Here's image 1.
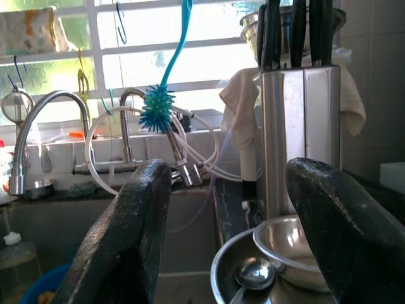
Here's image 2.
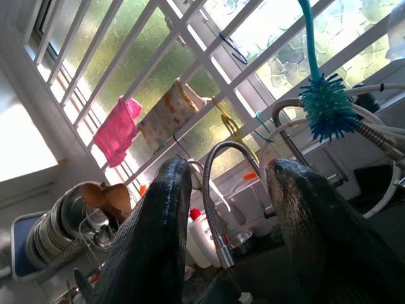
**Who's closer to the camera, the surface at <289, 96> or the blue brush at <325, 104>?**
the blue brush at <325, 104>

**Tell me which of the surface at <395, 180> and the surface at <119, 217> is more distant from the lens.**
the surface at <119, 217>

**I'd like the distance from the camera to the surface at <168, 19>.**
67.2 cm

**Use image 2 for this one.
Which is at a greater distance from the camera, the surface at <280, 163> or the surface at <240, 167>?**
the surface at <240, 167>

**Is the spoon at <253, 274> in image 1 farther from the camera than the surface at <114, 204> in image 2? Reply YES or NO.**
NO

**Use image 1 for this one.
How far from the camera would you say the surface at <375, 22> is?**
62.1 cm

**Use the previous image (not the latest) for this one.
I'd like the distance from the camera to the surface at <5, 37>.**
63.9 cm

